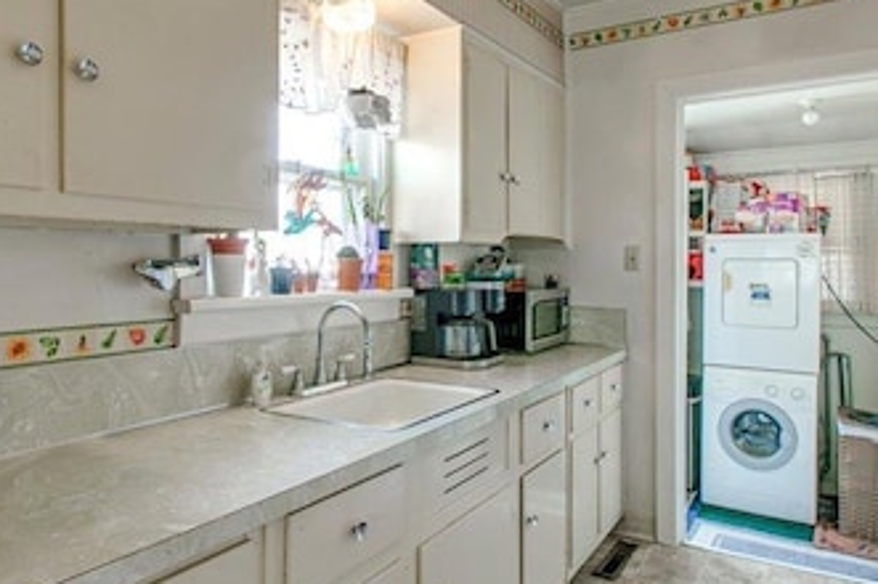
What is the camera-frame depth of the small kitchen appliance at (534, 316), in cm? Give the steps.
Edge pixels: (488, 315), (570, 314)
Physical size across the line of sight ≈ 34.1 cm
Apparent size = √((570 − 488)² + (315 − 314)²) = 82 px
Focal length ≈ 640 px
Depth = focal length × physical size / apparent size = 640 × 34.1 / 82 = 266.1 cm
